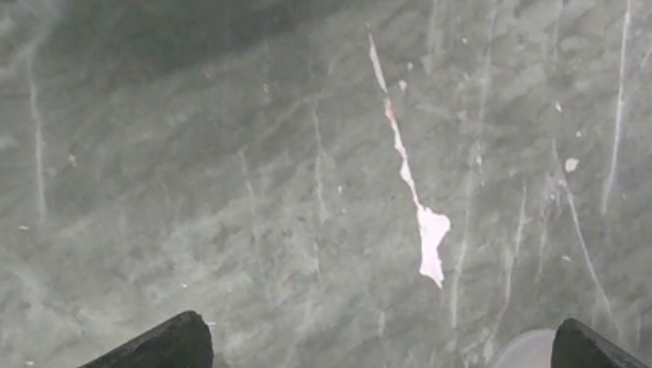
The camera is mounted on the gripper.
the surface at <49, 37> camera range ... 0.259 m
depth of the surface at <313, 34> ... 0.288 m
the surface at <176, 198> distance from viewpoint ... 0.276 m
